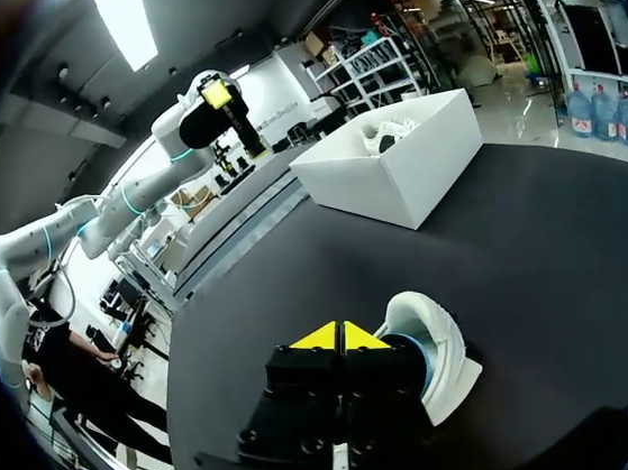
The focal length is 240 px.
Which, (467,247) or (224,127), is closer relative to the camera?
(467,247)

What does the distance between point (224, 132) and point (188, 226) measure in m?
4.077

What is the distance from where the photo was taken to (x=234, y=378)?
1.147 ft

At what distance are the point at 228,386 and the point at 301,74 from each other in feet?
16.821

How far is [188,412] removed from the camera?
339mm

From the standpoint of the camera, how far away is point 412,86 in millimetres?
2770

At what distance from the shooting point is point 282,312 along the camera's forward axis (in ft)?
1.360

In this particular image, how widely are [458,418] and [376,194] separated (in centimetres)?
34.0

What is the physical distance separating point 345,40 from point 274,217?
3428 millimetres

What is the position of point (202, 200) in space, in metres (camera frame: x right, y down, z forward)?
(-2.009, -0.617, 3.880)

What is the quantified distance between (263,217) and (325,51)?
4212 millimetres

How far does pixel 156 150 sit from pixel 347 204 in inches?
177.33

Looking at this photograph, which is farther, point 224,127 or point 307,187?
point 307,187

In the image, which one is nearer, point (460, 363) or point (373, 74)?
point (460, 363)

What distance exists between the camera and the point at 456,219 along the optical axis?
31.8 cm

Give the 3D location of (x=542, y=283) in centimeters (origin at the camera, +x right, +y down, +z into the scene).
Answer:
(24.5, 5.3, 16.2)

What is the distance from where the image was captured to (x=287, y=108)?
3.599 m

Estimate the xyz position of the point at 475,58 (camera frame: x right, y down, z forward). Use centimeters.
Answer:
(289.9, -339.0, 269.7)

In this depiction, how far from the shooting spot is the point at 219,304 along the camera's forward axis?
599mm

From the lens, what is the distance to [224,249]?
1.059 m

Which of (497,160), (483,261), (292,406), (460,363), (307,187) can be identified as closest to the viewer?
(292,406)

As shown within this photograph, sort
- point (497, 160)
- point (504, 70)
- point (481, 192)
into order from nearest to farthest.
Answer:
point (481, 192) < point (497, 160) < point (504, 70)

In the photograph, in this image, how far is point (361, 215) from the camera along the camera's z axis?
1.614ft
